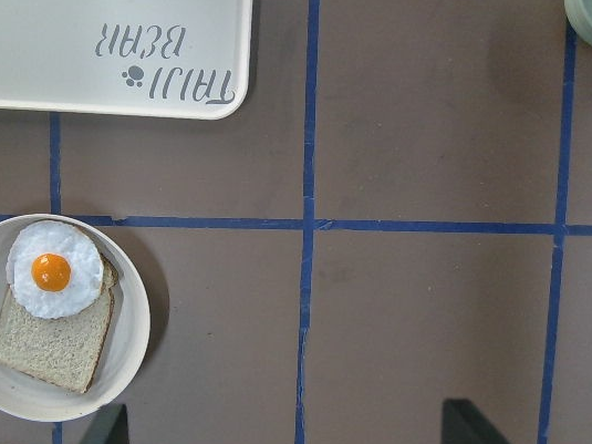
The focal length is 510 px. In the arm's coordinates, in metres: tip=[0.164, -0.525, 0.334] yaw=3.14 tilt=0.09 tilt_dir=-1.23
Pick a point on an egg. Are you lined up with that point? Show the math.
Egg: pixel (55, 266)
Going straight down, the gripper lands at: (268, 277)
Gap right in the image ≈ -0.195 m
Gap up in the image ≈ 0.018 m
Image right, in the arm's axes = (cos(yaw), sin(yaw)) = (cos(3.14), sin(3.14)) = (-1.000, 0.002)
Image up, in the arm's axes = (-sin(yaw), cos(yaw)) = (-0.002, -1.000)
Move = gap right × image right + gap up × image up = -0.195 × (-1.000, 0.002) + 0.018 × (-0.002, -1.000) = (0.195, -0.018) m
Target = tip + move = (0.164, -0.525) + (0.195, -0.018) = (0.359, -0.543) m
Distance to move = √(0.195² + (-0.018)²) = 0.196 m
Lined up (within 0.02 m)? 0.196 ≥ 0.02, so no
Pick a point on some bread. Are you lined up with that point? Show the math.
Bread: pixel (58, 351)
Going straight down, the gripper lands at: (268, 277)
Gap right in the image ≈ -0.205 m
Gap up in the image ≈ -0.067 m
Image right, in the arm's axes = (cos(yaw), sin(yaw)) = (cos(3.14), sin(3.14)) = (-1.000, 0.002)
Image up, in the arm's axes = (-sin(yaw), cos(yaw)) = (-0.002, -1.000)
Move = gap right × image right + gap up × image up = -0.205 × (-1.000, 0.002) + (-0.067) × (-0.002, -1.000) = (0.205, 0.067) m
Target = tip + move = (0.164, -0.525) + (0.205, 0.067) = (0.369, -0.458) m
Distance to move = √(0.205² + 0.067²) = 0.216 m
Lined up (within 0.02 m)? 0.216 ≥ 0.02, so no
